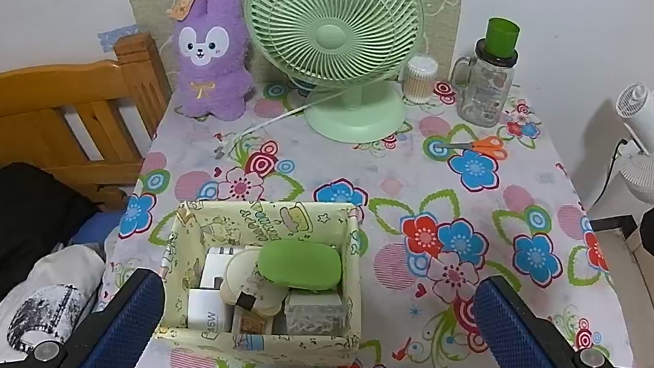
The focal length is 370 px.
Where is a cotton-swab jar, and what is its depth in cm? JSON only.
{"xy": [422, 69], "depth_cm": 61.5}
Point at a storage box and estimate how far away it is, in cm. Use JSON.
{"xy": [203, 225], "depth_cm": 42.6}
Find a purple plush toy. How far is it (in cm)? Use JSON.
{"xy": [213, 36], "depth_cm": 56.4}
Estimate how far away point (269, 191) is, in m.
0.536
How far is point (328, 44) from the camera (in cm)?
42.4
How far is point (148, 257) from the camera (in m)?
0.465
